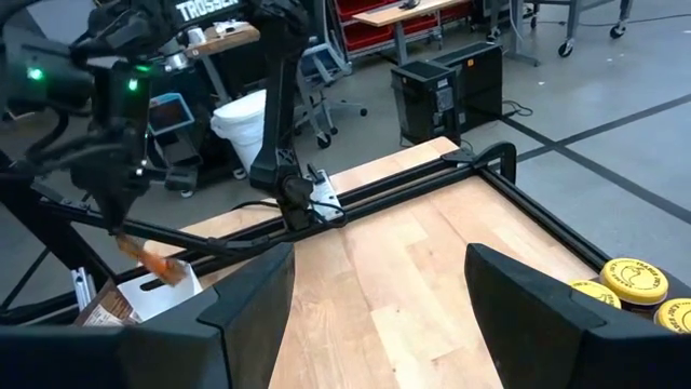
Q: How far in front of the tool tip does the yellow lid near (629, 276) sit along the tool axis, ignoring sideways offset? Report lengths in inches. Just the number.
A: 7.4
Q: How far must the jaws travel forward to reach the level of the yellow-lidded jar near (673, 314)? Report lengths in inches. Just the number.
A: 5.6
Q: Aligning with the yellow lid near (629, 276). Lateral correction? Vertical correction? Report lengths in inches.
A: 10.1 right, then 5.2 down
Q: What lateral offset do the fingertips have to make up to be aligned with the yellow-lidded jar near (673, 314)? Report lengths in inches.
A: 10.3 right
